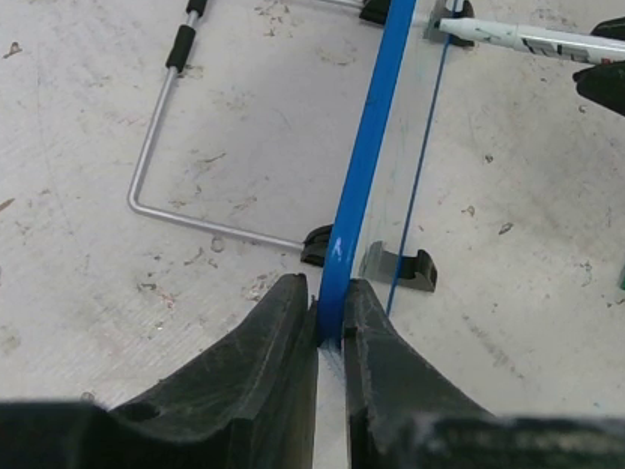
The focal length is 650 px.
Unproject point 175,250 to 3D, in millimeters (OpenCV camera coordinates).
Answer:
(-72, 8, 350)

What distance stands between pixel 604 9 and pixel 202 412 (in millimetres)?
453

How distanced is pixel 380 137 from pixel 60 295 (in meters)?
0.250

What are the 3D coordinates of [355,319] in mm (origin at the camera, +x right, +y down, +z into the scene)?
(8, 15, 113)

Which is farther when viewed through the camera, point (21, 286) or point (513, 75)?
point (513, 75)

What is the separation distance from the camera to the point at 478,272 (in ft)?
1.207

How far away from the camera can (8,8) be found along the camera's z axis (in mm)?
378

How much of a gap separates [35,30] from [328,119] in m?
0.175

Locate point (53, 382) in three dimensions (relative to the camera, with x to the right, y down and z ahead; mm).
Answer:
(-126, 72, 326)

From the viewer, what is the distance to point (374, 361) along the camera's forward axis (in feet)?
0.304

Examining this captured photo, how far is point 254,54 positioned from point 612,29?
21.5cm

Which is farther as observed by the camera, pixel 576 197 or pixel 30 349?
pixel 576 197

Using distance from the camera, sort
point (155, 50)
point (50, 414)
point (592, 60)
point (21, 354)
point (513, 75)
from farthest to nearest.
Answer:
1. point (513, 75)
2. point (155, 50)
3. point (21, 354)
4. point (592, 60)
5. point (50, 414)

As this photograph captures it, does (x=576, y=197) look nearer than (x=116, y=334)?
No

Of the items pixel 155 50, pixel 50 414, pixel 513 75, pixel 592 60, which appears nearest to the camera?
pixel 50 414

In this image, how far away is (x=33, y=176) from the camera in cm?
35.2

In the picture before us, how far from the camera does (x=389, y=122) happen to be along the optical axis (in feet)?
0.462

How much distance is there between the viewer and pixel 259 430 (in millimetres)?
69

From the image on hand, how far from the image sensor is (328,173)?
37.3cm

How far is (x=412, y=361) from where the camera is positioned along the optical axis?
0.093 metres

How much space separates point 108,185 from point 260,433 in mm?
308

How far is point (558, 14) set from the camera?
16.78 inches

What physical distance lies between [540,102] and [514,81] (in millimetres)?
21
